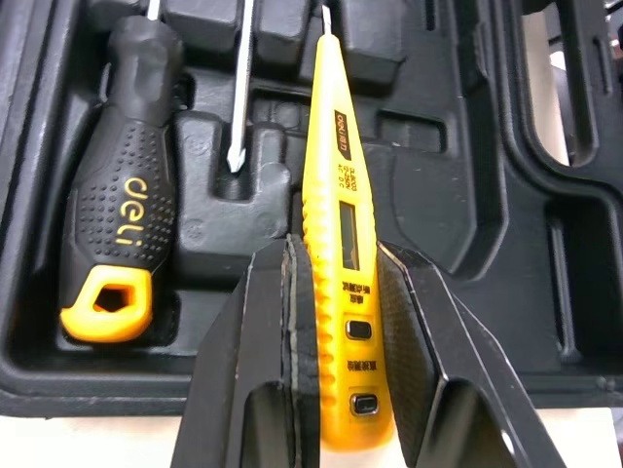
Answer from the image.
> Give me the depth of pixel (x=197, y=294).
10.6 cm
> Give me the depth of pixel (x=208, y=189).
10.4 cm
> Give me the depth of pixel (x=88, y=178).
8.9 cm
> Give me the depth of pixel (x=126, y=50).
10.0 cm
> Give me the depth of pixel (x=62, y=188).
9.4 cm
> Give me the depth of pixel (x=330, y=85).
10.4 cm
> Please verify whether the lens is less than 9 cm from pixel (x=475, y=212). Write 1 for yes and 0 for no.
0
